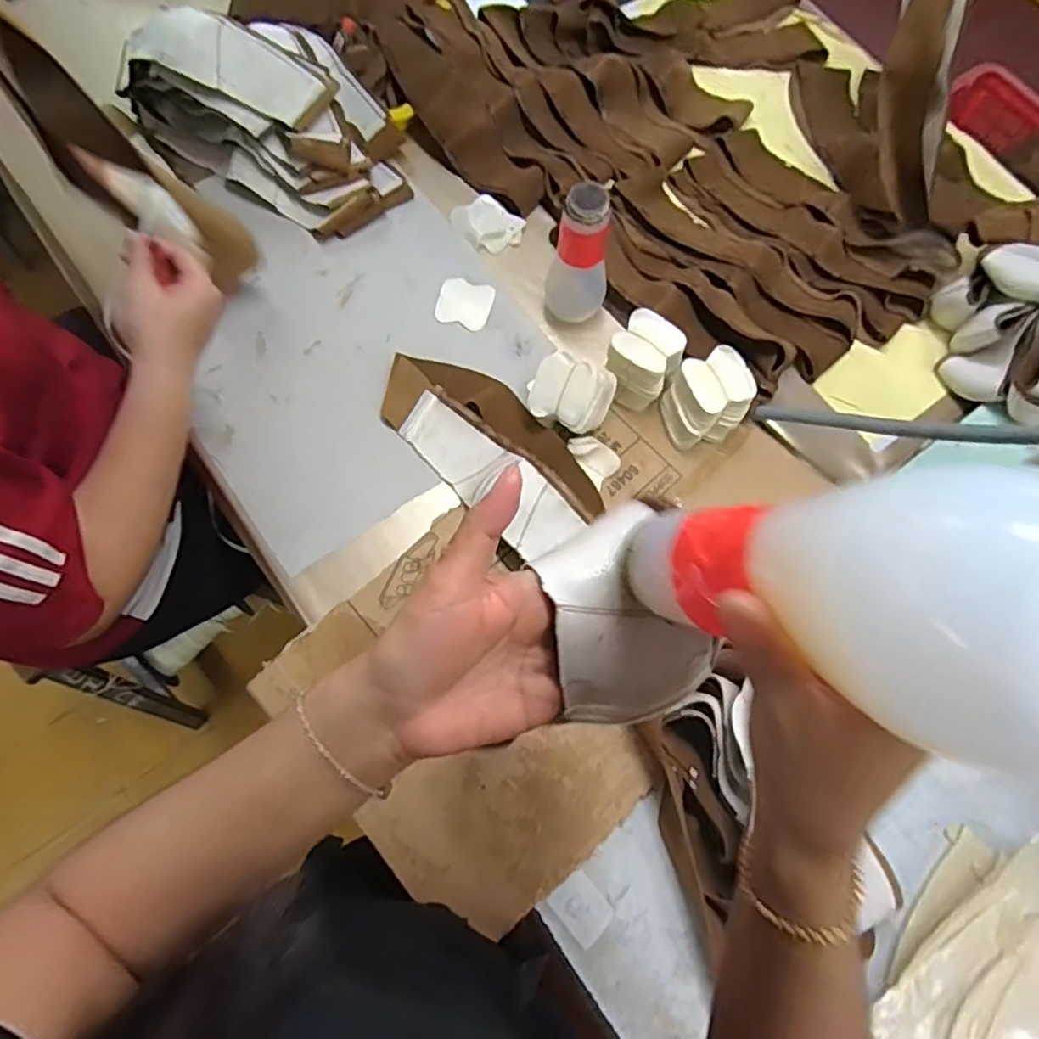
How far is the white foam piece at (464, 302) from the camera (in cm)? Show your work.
Endpoints: (437, 296), (491, 311)
True span ~ 6.8 cm
Apparent span = sqrt((491 - 437)**2 + (311 - 296)**2) = 56 px
Focal length ~ 650 px
Distance = focal length * true span / apparent span = 650 * 6.8 / 56 = 78.9 cm
